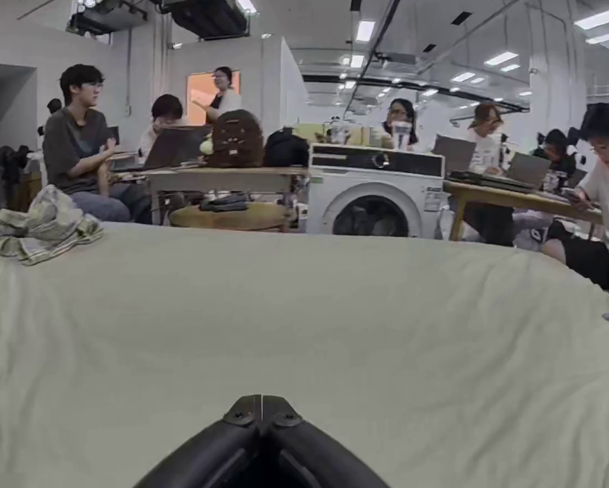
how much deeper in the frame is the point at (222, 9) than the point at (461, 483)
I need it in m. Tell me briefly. Looks like 3.99 metres.
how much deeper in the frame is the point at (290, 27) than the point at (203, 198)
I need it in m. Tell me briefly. Looks like 4.42 metres.
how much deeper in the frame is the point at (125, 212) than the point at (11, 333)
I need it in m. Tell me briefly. Looks like 1.02 metres.
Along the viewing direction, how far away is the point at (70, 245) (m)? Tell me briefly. 0.69 metres from the camera.
